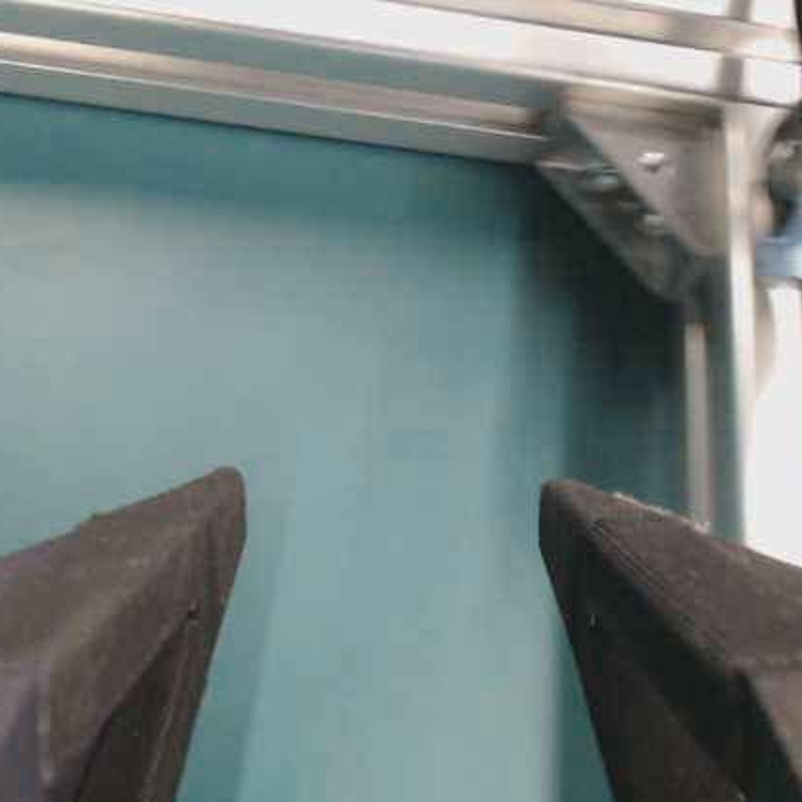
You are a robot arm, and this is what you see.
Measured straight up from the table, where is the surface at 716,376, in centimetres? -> 2.2
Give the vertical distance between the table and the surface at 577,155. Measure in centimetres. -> 2.0
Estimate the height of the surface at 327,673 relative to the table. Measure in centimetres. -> 0.0
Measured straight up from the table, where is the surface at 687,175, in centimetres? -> 2.8
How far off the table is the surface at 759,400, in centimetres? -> 3.1
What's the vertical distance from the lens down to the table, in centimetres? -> 20.9
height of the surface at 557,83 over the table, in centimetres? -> 3.1
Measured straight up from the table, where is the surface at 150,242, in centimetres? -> 0.0
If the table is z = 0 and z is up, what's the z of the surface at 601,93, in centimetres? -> 3.0
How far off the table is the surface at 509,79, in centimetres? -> 2.9
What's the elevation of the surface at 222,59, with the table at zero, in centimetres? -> 2.0
